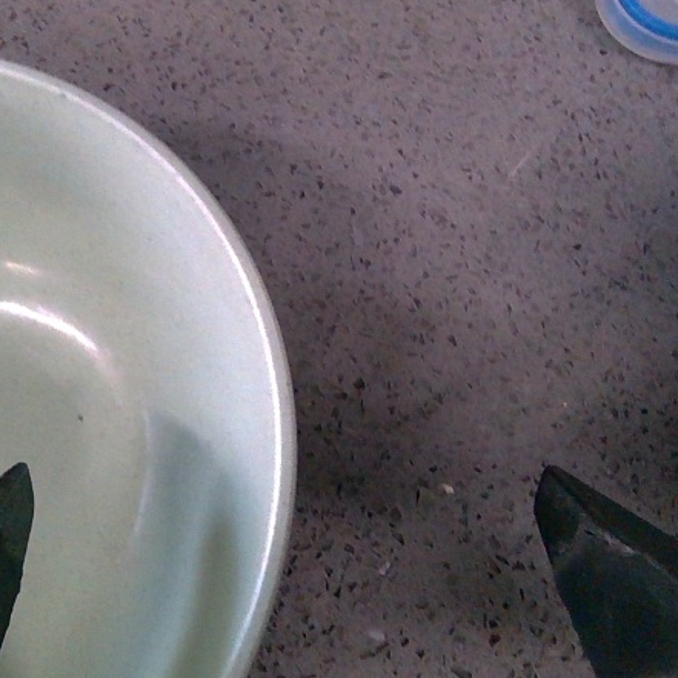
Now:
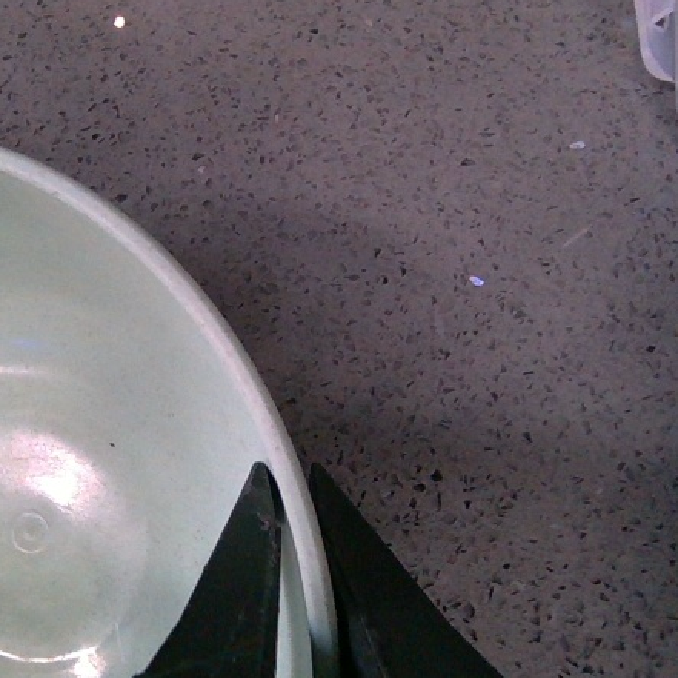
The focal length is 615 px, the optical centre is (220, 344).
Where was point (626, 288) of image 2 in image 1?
[550, 188]
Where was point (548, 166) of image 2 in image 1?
[467, 74]
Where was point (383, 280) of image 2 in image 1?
[300, 195]
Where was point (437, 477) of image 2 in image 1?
[359, 384]
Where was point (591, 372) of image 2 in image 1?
[516, 273]
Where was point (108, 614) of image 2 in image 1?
hidden
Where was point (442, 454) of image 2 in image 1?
[363, 361]
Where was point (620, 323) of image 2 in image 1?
[545, 223]
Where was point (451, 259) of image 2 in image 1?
[369, 170]
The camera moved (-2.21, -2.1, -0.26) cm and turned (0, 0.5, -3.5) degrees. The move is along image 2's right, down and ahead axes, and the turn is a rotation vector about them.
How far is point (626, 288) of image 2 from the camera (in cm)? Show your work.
In image 1: (550, 188)
Lens distortion: small
Corrected for the turn = (550, 188) rotated by (0, -0.5, 3.5) degrees = (552, 209)
Disparity in y = 209 - 288 = -79 px
Pixels from centre = 209 - 344 = -135 px
Depth = (focal length × move down - pixels from centre × move ahead) / disparity = (615 × (-2.1) - (-135) × (-0.26)) / (-79) = (-1291.5 - 35.1) / (-79) = -1326.6 / (-79) = 16.8 cm
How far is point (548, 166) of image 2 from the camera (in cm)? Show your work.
In image 1: (467, 74)
Lens distortion: small
Corrected for the turn = (467, 74) rotated by (0, -0.5, 3.5) degrees = (477, 90)
Disparity in y = 90 - 166 = -76 px
Pixels from centre = 90 - 344 = -254 px
Depth = (focal length × move down - pixels from centre × move ahead) / disparity = (615 × (-2.1) - (-254) × (-0.26)) / (-76) = (-1291.5 - 66.04) / (-76) = -1357.54 / (-76) = 17.9 cm
